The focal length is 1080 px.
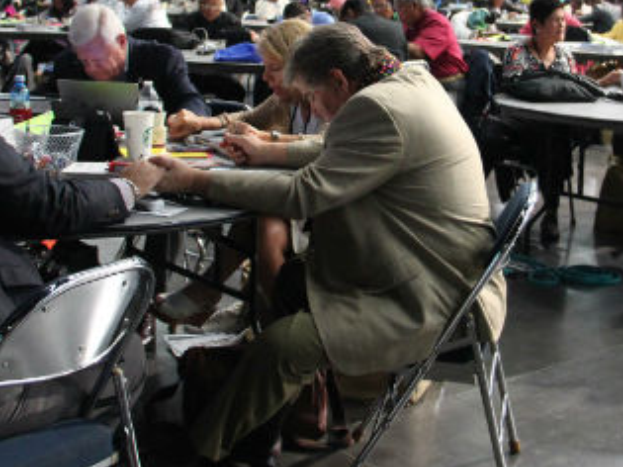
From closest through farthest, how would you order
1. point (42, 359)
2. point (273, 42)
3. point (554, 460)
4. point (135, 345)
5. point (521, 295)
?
point (42, 359)
point (135, 345)
point (554, 460)
point (273, 42)
point (521, 295)

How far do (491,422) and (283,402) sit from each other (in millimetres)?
496

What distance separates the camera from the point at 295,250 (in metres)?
3.23

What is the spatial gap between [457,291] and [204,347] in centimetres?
73

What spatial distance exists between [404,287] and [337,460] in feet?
2.03

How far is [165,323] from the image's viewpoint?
3.81m

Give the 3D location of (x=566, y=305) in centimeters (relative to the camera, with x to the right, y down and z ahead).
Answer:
(104, 29, 436)

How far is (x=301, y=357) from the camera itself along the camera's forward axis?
2.52m

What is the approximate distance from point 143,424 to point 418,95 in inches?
50.3

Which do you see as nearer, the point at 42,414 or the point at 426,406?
the point at 42,414

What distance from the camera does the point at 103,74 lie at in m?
3.87

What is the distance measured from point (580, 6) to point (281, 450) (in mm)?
11368

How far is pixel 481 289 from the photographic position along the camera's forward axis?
8.22 ft

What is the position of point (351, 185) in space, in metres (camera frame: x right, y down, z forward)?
(0.09, -0.11, 2.50)

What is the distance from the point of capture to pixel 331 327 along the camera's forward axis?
98.7 inches

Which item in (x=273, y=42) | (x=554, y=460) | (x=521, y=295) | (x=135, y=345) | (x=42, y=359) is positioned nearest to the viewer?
(x=42, y=359)

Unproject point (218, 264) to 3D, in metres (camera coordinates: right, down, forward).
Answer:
(-0.32, 0.10, 3.70)

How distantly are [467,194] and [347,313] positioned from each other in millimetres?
428

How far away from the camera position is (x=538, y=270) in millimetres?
4764

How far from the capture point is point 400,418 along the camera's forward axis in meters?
3.19

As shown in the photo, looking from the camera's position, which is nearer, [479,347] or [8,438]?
[8,438]

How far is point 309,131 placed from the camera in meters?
3.67

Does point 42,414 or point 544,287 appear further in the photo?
point 544,287
